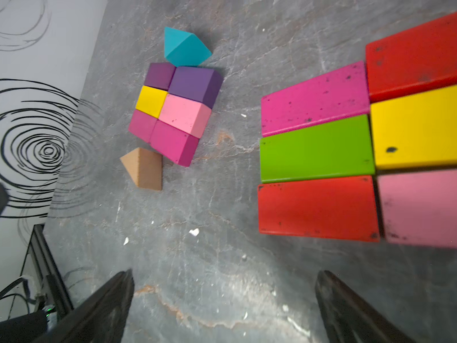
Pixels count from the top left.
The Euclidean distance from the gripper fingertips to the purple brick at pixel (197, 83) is 6in.
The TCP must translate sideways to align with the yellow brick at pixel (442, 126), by 4in to the right.
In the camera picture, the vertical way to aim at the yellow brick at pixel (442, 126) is up.
